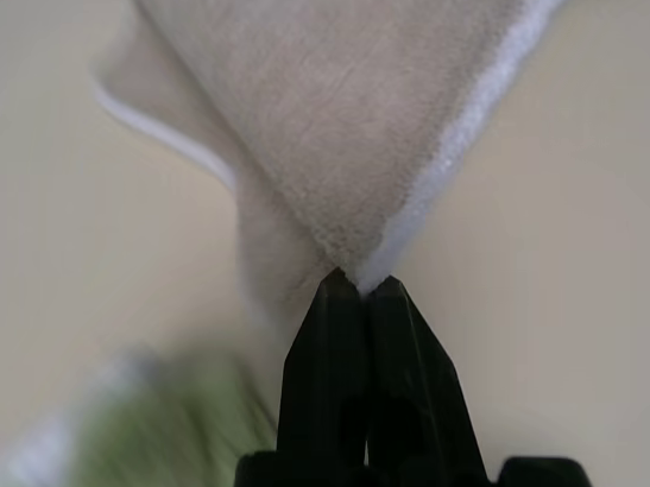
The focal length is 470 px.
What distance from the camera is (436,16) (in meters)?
0.161

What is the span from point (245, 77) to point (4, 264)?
16.2 cm

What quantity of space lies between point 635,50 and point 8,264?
0.997ft

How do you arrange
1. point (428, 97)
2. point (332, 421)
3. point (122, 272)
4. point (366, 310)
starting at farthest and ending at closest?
point (122, 272) → point (428, 97) → point (366, 310) → point (332, 421)

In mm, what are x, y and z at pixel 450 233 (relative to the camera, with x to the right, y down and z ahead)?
(50, -4, 188)

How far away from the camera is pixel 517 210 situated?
185 millimetres

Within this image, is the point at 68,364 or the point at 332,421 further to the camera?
the point at 68,364

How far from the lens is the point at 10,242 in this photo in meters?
0.237

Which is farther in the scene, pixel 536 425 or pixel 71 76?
pixel 71 76

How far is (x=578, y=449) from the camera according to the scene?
0.510ft

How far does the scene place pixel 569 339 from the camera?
167 millimetres

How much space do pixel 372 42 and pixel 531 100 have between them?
3.08 inches

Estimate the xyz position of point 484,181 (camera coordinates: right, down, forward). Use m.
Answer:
(0.064, -0.025, 0.192)

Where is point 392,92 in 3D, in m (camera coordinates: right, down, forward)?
(0.023, -0.052, 0.160)

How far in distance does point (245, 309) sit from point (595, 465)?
0.134 metres

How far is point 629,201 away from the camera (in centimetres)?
17.7

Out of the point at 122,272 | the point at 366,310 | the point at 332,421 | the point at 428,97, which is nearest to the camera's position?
the point at 332,421

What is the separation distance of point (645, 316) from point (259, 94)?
15.7 cm

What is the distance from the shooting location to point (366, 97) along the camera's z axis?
16.2cm

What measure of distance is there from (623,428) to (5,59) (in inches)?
14.61

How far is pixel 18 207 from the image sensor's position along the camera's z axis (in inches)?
9.59

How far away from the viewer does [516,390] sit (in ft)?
0.541
